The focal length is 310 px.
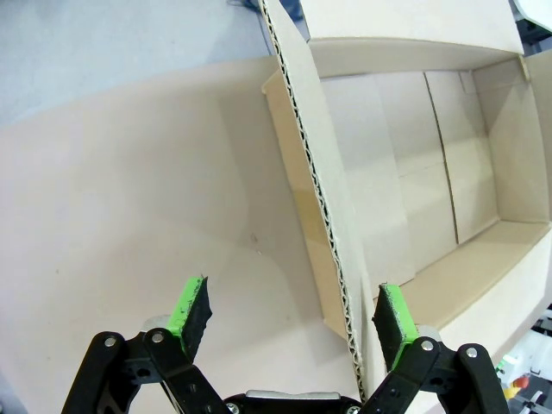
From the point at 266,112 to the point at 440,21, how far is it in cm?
19.3

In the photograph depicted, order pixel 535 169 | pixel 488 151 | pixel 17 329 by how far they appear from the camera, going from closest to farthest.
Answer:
pixel 17 329
pixel 535 169
pixel 488 151

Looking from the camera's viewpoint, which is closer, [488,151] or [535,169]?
[535,169]

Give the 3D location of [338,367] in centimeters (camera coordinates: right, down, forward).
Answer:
(7.4, 18.5, 33.5)

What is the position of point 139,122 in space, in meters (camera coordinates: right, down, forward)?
(-0.123, -0.080, 0.255)

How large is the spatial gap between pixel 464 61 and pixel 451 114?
0.077m

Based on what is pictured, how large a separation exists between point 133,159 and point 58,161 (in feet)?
0.242

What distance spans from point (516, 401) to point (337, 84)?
1.198m

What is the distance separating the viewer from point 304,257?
31.2cm

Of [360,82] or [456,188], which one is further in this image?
[456,188]

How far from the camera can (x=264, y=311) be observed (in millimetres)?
301

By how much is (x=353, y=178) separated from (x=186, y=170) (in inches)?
6.46

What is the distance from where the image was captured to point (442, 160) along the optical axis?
359 mm

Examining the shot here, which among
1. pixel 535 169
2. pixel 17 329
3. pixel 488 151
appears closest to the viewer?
pixel 17 329

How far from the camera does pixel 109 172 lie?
249mm

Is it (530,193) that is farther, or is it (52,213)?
(530,193)

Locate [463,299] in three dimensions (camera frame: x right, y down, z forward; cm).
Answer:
(18.7, 8.8, 26.6)

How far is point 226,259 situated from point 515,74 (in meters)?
0.440

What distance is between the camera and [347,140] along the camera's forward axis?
30.7cm

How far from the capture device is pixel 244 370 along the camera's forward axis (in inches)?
11.72

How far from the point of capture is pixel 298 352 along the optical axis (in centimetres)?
31.7

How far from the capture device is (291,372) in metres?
0.316

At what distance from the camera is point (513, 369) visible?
59.4 cm
